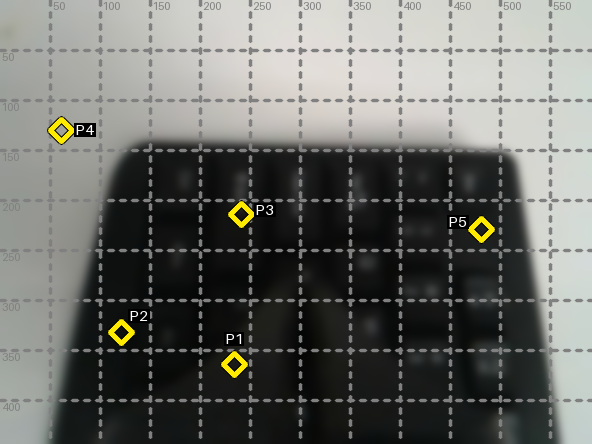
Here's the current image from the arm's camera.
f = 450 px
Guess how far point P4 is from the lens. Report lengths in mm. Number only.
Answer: 169
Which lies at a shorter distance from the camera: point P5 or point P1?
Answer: point P1
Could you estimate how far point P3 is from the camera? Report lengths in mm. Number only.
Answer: 144
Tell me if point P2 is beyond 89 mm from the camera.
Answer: Yep.
